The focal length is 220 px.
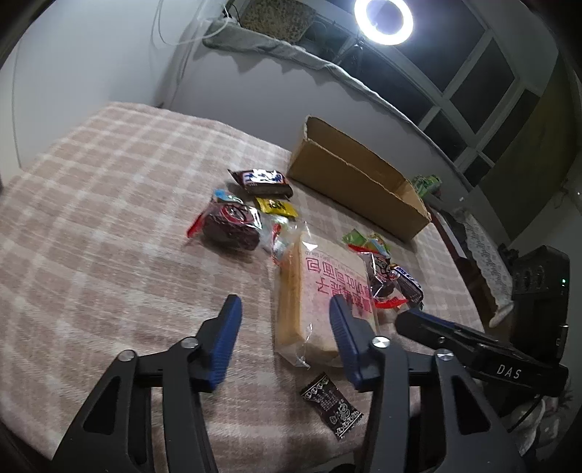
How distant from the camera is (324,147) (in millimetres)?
420

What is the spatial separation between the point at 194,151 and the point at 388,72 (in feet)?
5.23

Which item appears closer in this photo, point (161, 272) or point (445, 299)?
point (161, 272)

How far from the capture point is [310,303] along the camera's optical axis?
14.3 centimetres

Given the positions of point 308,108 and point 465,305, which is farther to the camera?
point 308,108

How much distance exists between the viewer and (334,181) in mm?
300

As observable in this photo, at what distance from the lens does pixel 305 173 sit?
0.30 metres

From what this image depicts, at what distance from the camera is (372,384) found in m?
0.06

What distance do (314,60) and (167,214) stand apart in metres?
0.68

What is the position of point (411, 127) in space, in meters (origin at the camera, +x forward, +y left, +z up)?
(0.729, -0.513, 0.470)

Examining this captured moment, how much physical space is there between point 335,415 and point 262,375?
6.2 cm

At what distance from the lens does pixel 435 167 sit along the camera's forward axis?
87.5 cm

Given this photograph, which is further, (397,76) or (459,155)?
(459,155)

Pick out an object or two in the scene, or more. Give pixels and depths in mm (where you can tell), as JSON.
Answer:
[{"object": "bread pack", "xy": [320, 287], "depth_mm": 153}, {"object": "counter", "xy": [91, 226]}]

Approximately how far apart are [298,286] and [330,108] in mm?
739

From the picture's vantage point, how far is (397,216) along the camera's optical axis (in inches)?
12.73

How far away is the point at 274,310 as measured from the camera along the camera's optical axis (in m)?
0.17

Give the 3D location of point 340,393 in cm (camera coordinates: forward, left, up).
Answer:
(13.6, -4.0, -11.2)
